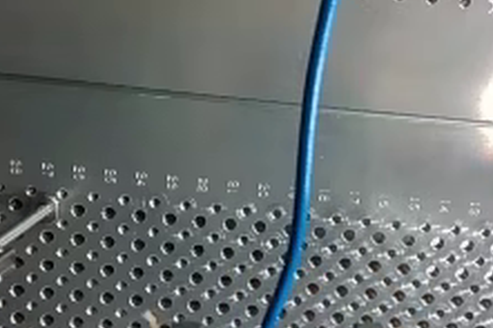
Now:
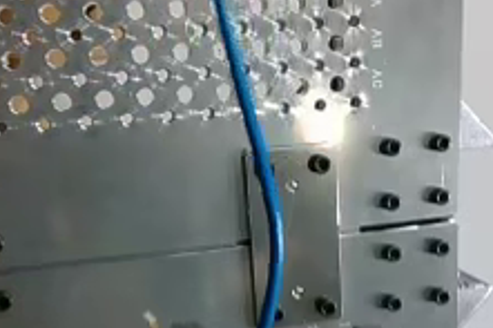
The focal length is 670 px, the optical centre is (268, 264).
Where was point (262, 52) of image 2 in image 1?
out of view
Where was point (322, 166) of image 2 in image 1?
out of view
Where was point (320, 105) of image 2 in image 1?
out of view
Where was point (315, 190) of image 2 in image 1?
out of view
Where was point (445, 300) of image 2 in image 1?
out of view
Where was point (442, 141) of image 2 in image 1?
out of view
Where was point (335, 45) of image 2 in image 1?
out of view
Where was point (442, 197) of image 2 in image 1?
out of view
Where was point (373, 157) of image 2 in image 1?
out of view
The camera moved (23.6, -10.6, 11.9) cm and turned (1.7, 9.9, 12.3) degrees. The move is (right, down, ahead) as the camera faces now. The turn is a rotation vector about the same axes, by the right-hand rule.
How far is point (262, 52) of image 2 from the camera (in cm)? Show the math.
Match in image 1: out of view, so can't triangulate
Depth by eye ≈ 34.2 cm
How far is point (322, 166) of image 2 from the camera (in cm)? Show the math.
Match in image 1: out of view, so can't triangulate
Depth by eye ≈ 35.8 cm
